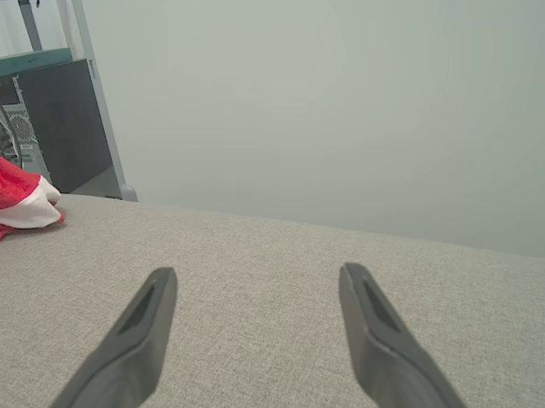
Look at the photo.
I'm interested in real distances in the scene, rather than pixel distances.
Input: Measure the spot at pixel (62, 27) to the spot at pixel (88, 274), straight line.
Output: Somewhere around 2.102m.
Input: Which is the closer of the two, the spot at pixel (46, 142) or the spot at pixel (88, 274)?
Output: The spot at pixel (88, 274) sits closer.
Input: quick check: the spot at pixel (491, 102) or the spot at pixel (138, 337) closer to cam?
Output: The spot at pixel (138, 337), by the look of it.
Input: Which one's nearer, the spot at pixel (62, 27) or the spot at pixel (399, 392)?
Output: The spot at pixel (399, 392) is nearer.
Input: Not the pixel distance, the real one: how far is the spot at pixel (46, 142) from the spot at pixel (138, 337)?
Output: About 1.616m apart.
